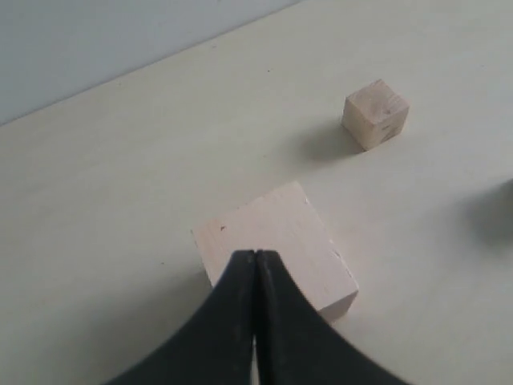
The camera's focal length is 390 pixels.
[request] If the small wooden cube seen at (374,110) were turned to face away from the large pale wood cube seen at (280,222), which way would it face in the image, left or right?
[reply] right
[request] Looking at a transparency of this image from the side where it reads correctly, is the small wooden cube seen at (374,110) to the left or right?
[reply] right
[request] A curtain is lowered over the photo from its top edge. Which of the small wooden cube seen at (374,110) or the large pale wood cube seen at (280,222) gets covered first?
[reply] the small wooden cube
